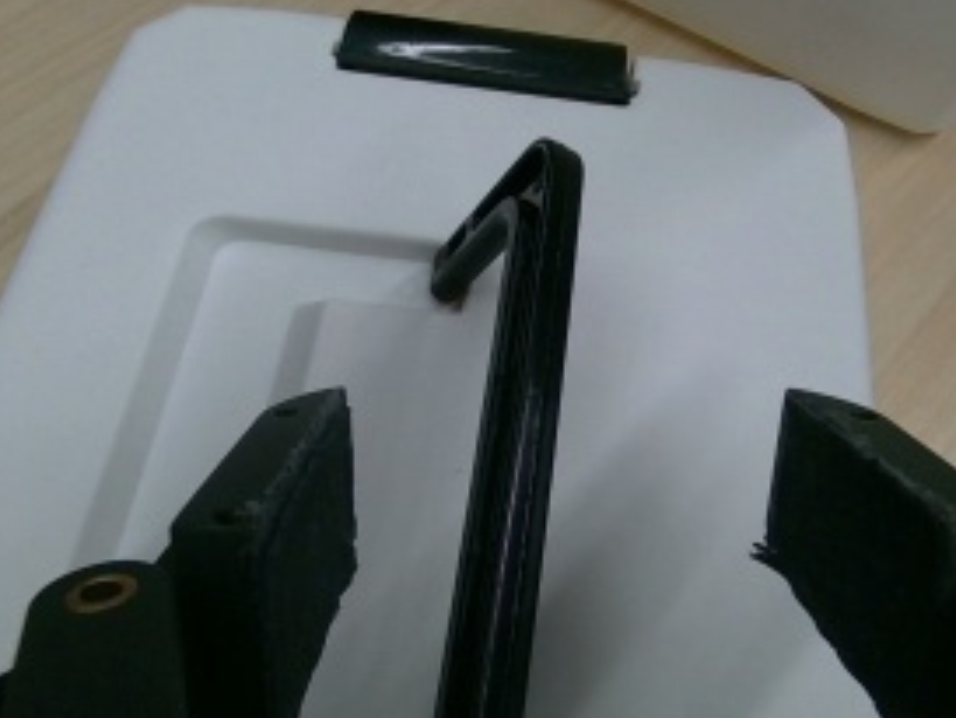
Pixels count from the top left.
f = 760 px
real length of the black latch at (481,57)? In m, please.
0.067m
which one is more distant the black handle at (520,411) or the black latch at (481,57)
the black latch
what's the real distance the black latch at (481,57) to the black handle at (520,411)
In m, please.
0.111m
